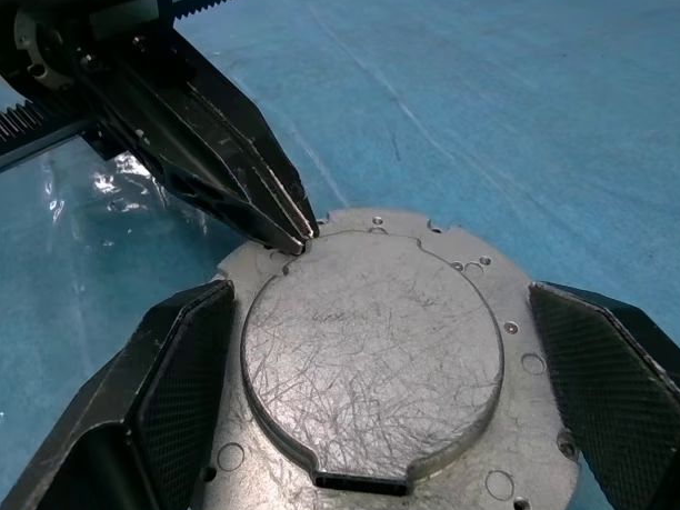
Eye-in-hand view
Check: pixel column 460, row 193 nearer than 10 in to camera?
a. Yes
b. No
a. Yes
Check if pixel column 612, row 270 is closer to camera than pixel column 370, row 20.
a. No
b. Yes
b. Yes
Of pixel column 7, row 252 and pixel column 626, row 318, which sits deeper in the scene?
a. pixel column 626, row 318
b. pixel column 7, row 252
b. pixel column 7, row 252
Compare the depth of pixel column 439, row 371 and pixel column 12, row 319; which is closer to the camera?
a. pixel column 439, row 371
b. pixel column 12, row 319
a. pixel column 439, row 371
